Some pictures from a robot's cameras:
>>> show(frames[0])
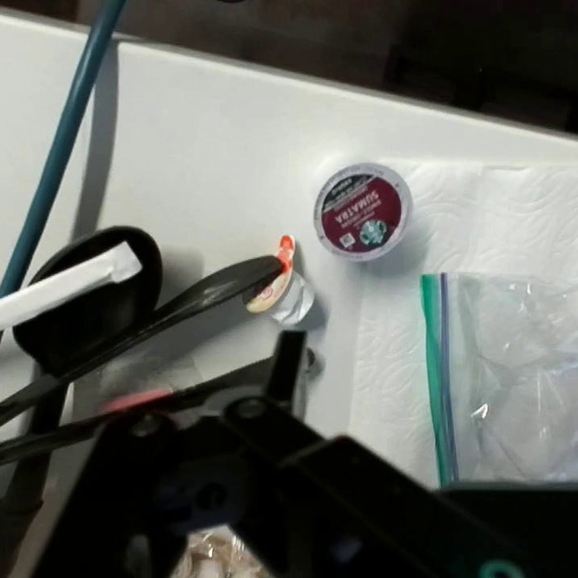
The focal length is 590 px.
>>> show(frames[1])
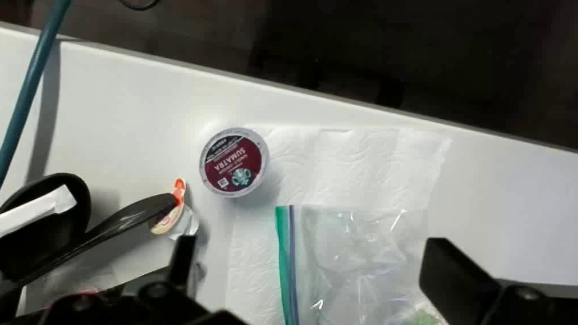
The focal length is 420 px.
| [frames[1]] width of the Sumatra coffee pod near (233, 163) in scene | 4.7 centimeters |
